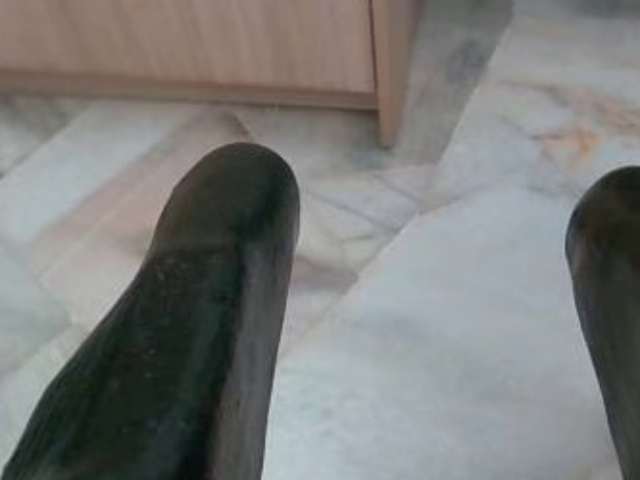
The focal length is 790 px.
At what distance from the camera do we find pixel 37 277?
2.690 ft

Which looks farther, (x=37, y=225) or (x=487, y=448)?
(x=37, y=225)

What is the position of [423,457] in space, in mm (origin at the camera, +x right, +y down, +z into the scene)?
(88, 183, 664)

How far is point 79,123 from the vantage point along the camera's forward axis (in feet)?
3.087

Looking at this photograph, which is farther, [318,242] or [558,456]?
[318,242]

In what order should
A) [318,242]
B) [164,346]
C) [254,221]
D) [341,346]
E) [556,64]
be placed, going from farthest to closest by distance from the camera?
[556,64], [318,242], [341,346], [254,221], [164,346]

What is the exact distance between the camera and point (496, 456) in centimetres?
65.7

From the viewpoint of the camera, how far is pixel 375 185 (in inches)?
33.02

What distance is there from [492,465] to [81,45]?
1.939ft

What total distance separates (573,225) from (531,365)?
62.8cm

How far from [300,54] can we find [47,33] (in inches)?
10.89

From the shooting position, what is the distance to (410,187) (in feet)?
2.729

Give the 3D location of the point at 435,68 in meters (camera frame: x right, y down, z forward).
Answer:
(0.142, -0.215, 0.931)

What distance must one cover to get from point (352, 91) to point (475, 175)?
0.535ft

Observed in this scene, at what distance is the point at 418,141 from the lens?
868 mm

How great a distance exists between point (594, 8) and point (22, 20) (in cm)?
69.4

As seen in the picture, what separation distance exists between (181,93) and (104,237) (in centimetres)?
18.1

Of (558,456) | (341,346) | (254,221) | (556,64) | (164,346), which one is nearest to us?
(164,346)

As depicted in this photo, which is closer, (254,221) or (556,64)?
(254,221)

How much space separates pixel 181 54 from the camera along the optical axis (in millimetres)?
810

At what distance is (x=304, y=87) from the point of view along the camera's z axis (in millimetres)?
816

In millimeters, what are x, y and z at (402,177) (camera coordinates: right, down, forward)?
(90, -71, 840)

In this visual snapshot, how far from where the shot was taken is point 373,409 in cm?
69.3
